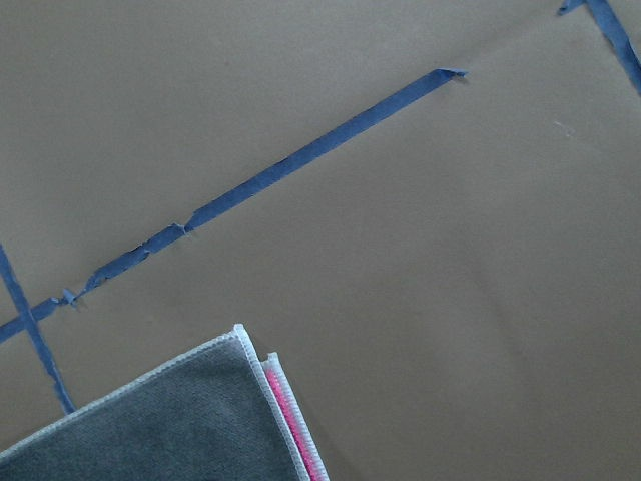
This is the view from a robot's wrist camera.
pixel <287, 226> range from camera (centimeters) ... 28.3
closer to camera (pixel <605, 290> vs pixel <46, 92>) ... pixel <605, 290>
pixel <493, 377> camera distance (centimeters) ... 26.3
